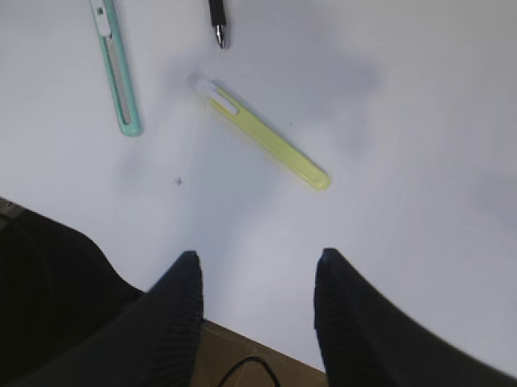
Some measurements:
Tell me the sideways distance I'd have to cover to line up with the black retractable pen at pixel column 218, row 15. Tell me briefly. 24 millimetres to the left, roughly.
my fingertips and the mint-green plastic snap-off knife at pixel column 108, row 36, less than 400 millimetres apart? Yes.
In the approach direction, what's the distance between the fingertips and the black retractable pen at pixel column 218, row 15? Tell me briefly. Something like 229 millimetres.
How far do you have to raise or lower the gripper, in its own frame, to point straight at the black retractable pen at pixel column 218, row 15? Tell me briefly. Approximately 60 millimetres up.
